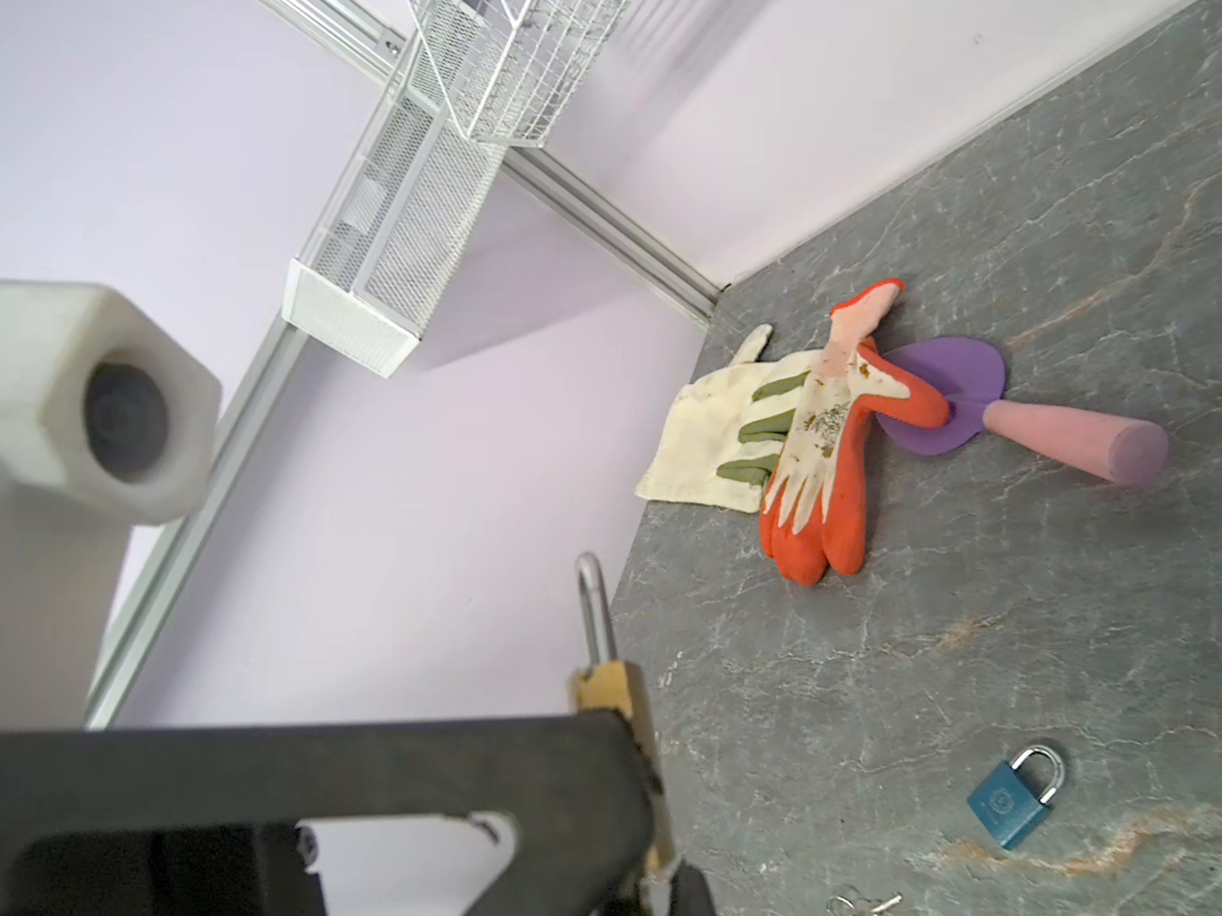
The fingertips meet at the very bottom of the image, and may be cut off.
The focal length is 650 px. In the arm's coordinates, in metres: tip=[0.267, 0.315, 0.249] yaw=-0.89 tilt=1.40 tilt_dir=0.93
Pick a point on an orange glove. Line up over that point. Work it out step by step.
Orange glove: at (841, 510)
Where the gripper would land: (642, 908)
Gap right in the image: about -0.074 m, ignoring height (the point only appears right of the landing spot because of the viewpoint)
Gap up in the image: about 0.280 m
Image right, in the arm's axes = (cos(yaw), sin(yaw)) = (cos(-0.89), sin(-0.89)) = (0.629, -0.777)
Image up, in the arm's axes = (-sin(yaw), cos(yaw)) = (0.777, 0.629)
Move = gap right * image right + gap up * image up = -0.074 * (0.629, -0.777) + 0.280 * (0.777, 0.629) = (0.171, 0.234) m
New position = tip + move = (0.267, 0.315) + (0.171, 0.234) = (0.438, 0.549) m
Length of the move = sqrt(0.171^2 + 0.234^2) = 0.290 m
Lined up before the move (within 0.02 m)? 0.290 >= 0.02, so no
